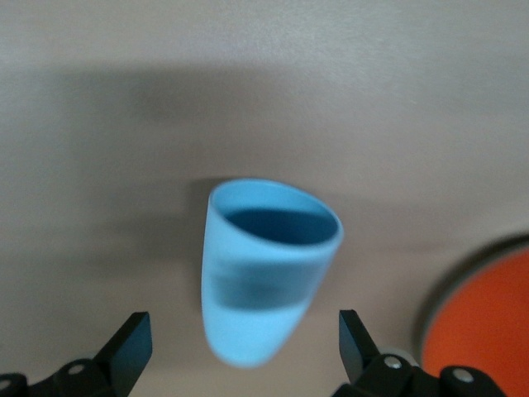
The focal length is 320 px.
[request] Using the camera on the wrist, should the hand be nudged up or down to point right at the light-blue cup @ (249, 254)? Answer in a sentence.
[reply] To point right at the light-blue cup @ (249, 254), the image-frame shift for the gripper is up.
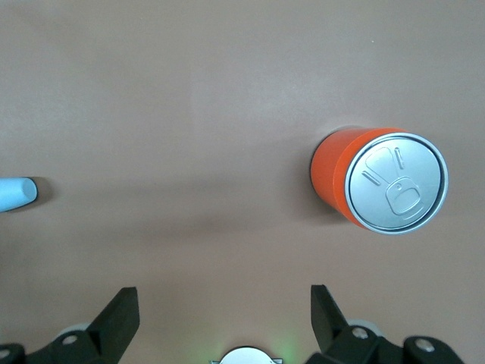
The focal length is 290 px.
[request] Using the camera on the wrist, should the hand be nudged up or down to point right at the grey lid @ (396, 181)? Answer in a sentence.
[reply] To point right at the grey lid @ (396, 181), the image-frame shift for the gripper is up.
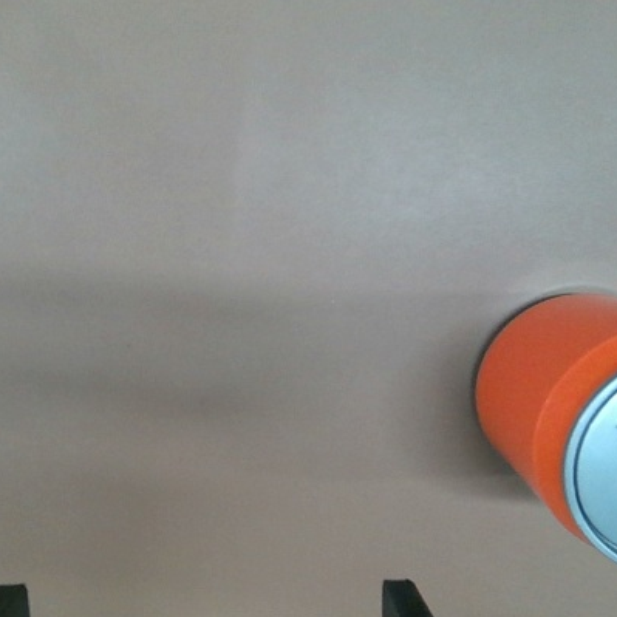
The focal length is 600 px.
[request] Using the camera on the wrist, should the hand be nudged up or down to point right at the orange can @ (608, 404)? Answer in a sentence.
[reply] To point right at the orange can @ (608, 404), the image-frame shift for the gripper is up.
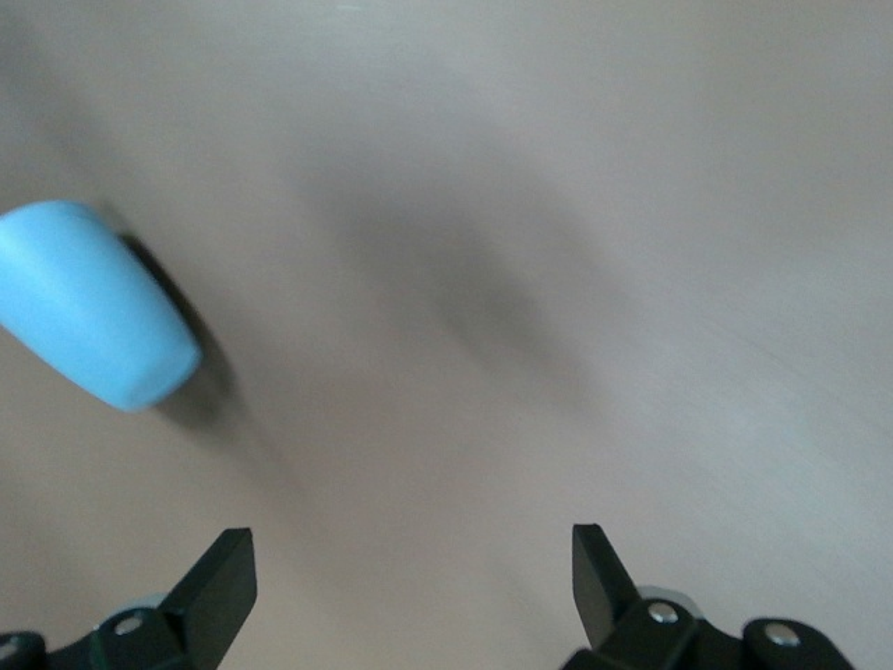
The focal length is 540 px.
[request] Using the camera on the wrist, should the hand be nudged up or down to point right at the light-blue cup @ (81, 303)? Answer in a sentence.
[reply] To point right at the light-blue cup @ (81, 303), the image-frame shift for the gripper is up.
